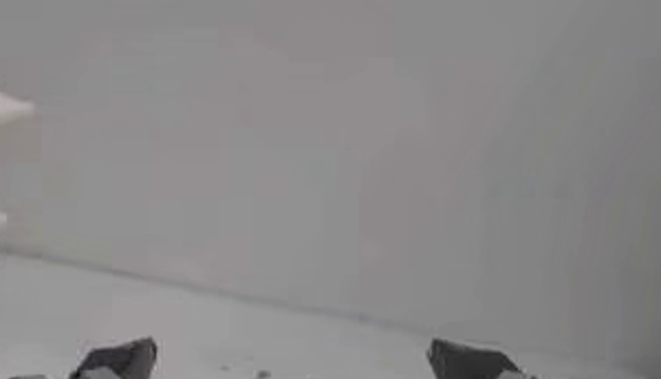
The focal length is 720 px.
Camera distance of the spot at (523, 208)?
~65 centimetres
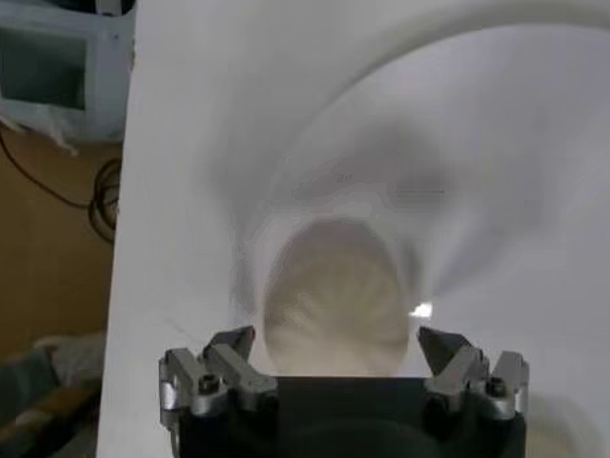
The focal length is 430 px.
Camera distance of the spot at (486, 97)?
~23 centimetres
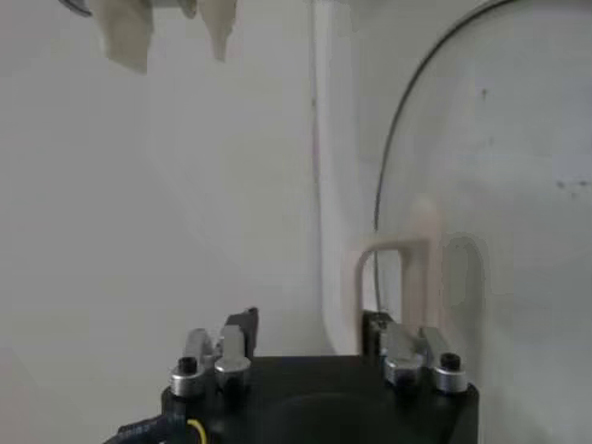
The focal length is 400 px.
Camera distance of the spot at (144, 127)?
~56 centimetres
